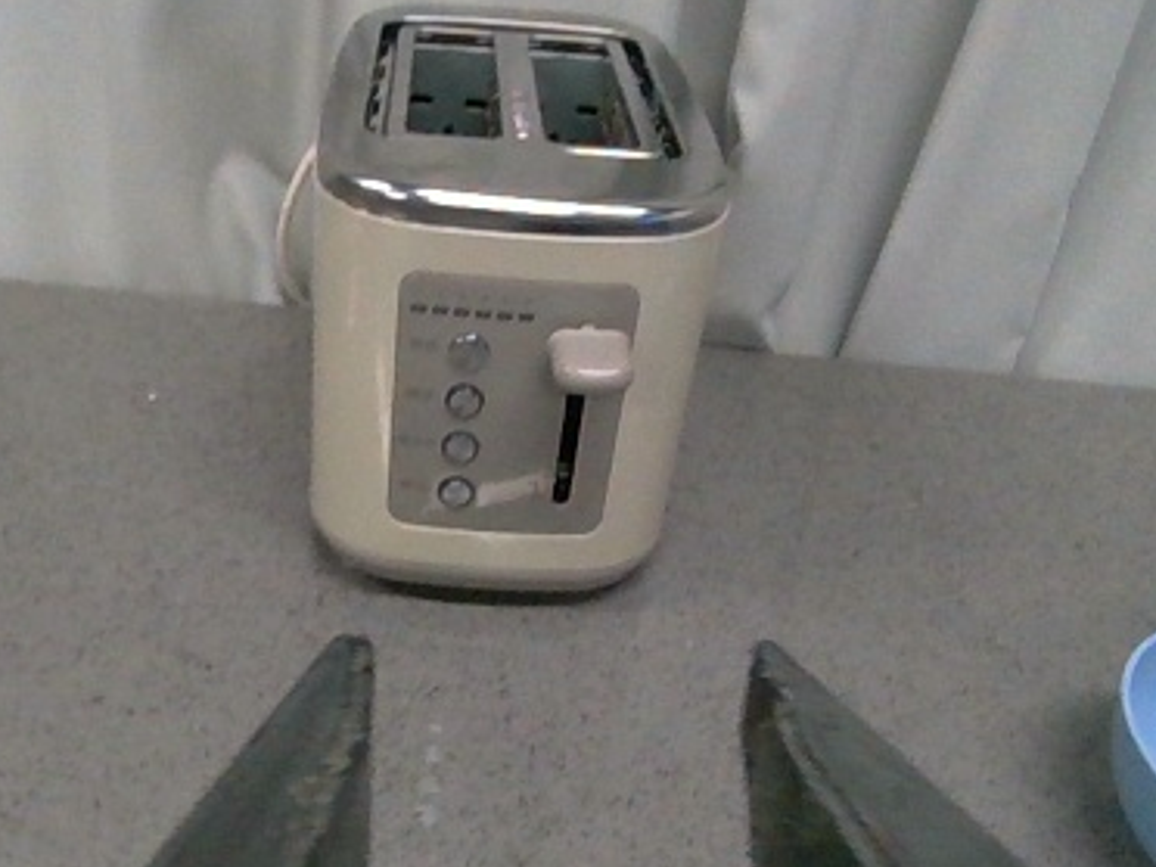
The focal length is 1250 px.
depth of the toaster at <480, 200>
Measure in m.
0.41 m
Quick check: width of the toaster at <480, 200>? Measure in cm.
14 cm
